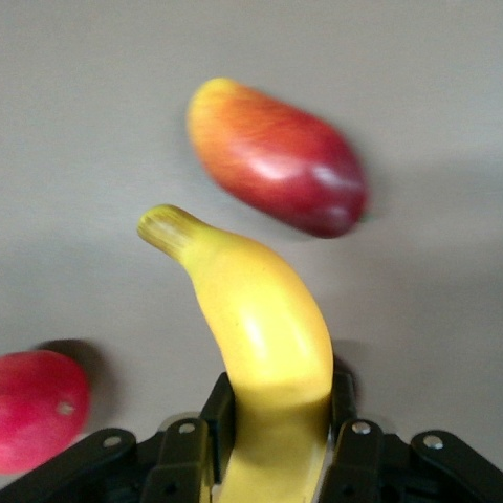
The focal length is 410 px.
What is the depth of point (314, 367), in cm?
14.1
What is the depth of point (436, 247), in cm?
27.7
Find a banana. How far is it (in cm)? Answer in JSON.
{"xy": [254, 314], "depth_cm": 13.7}
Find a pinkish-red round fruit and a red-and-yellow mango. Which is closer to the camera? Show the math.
Pinkish-red round fruit: pixel (23, 409), depth: about 24.2 cm
Red-and-yellow mango: pixel (275, 157), depth: about 21.6 cm
Compare the depths: 21.6 < 24.2
Closer: red-and-yellow mango
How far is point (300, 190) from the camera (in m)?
0.22
